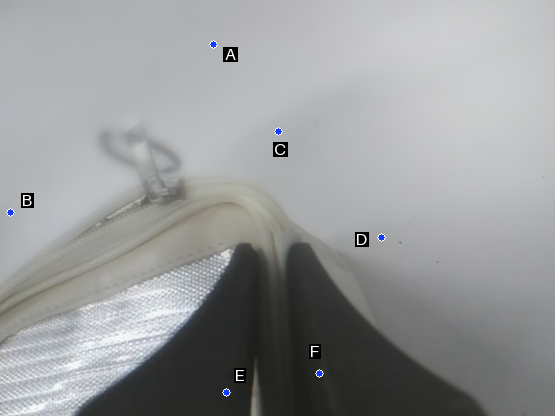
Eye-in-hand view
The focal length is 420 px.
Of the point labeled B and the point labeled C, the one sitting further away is the point labeled B.
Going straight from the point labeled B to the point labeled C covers 8.9 inches.
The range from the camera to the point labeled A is 11.9 inches.
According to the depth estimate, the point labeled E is 2.3 inches from the camera.
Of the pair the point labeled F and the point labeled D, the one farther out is the point labeled D.
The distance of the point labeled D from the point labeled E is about 7.2 inches.
